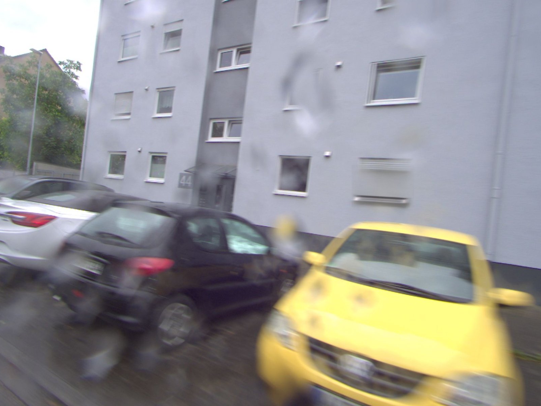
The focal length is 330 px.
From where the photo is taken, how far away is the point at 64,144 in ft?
67.7

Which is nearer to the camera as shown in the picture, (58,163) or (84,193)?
(84,193)

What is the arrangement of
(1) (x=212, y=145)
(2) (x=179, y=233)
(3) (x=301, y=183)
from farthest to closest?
(3) (x=301, y=183)
(1) (x=212, y=145)
(2) (x=179, y=233)

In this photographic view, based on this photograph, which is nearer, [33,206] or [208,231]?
[208,231]

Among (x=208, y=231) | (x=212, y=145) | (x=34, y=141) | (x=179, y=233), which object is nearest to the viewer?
(x=179, y=233)

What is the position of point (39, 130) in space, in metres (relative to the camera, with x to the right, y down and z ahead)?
(-13.93, -4.18, 19.76)

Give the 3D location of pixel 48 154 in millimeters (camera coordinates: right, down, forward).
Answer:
(-13494, -2829, 19890)

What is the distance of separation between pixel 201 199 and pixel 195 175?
961 millimetres

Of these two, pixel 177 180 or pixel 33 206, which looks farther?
pixel 177 180

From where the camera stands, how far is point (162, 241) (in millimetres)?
3205

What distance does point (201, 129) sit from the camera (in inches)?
524

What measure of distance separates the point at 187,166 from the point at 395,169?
792 centimetres

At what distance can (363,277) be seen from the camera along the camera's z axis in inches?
154

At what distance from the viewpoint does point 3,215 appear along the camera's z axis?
449 cm

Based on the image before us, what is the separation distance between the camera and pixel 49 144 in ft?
65.1

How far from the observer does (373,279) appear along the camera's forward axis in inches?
158

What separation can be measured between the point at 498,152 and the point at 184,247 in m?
8.30

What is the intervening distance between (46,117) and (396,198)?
20.8 meters

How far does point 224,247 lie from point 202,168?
9.89 meters

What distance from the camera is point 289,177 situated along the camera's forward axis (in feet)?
48.0

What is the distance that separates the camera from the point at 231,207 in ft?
41.6

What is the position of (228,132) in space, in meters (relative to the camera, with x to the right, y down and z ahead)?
(-1.65, -2.65, 13.07)

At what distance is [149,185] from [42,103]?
12132 mm
